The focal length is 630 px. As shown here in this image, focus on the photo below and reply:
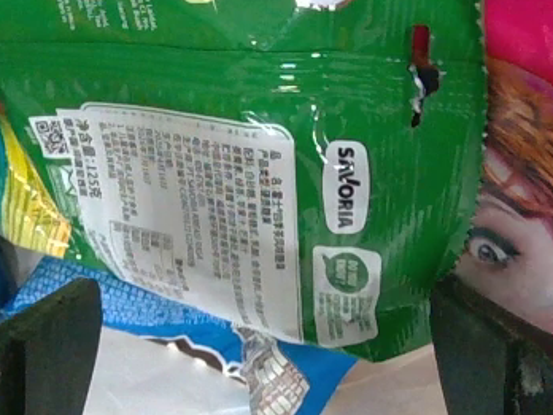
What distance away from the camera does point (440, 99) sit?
10.8 centimetres

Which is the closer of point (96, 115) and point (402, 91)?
point (402, 91)

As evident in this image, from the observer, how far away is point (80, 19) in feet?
0.402

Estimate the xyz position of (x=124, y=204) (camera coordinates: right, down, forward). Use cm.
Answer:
(-3.5, -0.1, 14.4)

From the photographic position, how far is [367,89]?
0.355 feet

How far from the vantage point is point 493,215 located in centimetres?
12.6

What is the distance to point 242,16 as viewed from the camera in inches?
4.23

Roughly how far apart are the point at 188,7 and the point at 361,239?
0.055 m

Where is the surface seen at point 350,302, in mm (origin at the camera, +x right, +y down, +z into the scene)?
(16, 21, 136)

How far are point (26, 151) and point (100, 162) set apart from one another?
2.4 cm

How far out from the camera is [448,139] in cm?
11.2

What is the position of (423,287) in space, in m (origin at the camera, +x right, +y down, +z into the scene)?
(0.032, 0.017, 0.136)

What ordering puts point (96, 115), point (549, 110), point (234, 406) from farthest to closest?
1. point (234, 406)
2. point (96, 115)
3. point (549, 110)

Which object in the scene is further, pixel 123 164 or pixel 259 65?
pixel 123 164

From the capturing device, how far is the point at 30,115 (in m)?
0.141

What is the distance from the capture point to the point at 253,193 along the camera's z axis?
0.124 meters

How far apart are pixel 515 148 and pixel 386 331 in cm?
5.1

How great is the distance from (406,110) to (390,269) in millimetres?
36

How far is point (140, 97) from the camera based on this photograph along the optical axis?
12.4 centimetres

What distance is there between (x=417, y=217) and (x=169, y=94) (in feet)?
0.176

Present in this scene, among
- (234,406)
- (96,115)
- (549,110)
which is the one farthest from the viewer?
(234,406)

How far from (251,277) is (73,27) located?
0.207 feet

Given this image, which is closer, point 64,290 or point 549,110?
point 549,110
